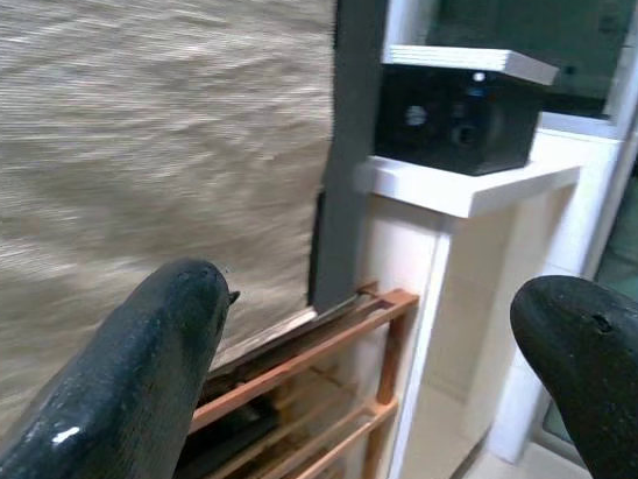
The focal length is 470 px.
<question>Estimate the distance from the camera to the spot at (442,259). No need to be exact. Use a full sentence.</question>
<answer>The camera is separated from the spot at (442,259) by 23 inches.</answer>
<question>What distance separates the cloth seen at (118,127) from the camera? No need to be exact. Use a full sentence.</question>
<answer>The cloth seen at (118,127) sits 11 inches from the camera.</answer>
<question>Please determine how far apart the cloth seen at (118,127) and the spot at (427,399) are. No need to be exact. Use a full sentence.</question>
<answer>Taking depth into account, the cloth seen at (118,127) and the spot at (427,399) are 24 inches apart.</answer>
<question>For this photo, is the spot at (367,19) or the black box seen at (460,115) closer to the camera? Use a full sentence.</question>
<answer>Between the spot at (367,19) and the black box seen at (460,115), the one more in the foreground is the spot at (367,19).</answer>
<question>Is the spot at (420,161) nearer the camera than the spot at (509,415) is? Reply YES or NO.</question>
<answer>YES</answer>
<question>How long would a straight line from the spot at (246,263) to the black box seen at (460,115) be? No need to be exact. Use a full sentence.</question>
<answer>From the spot at (246,263) to the black box seen at (460,115) it is 16 inches.</answer>
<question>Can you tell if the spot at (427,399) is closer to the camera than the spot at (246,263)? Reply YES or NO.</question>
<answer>NO</answer>
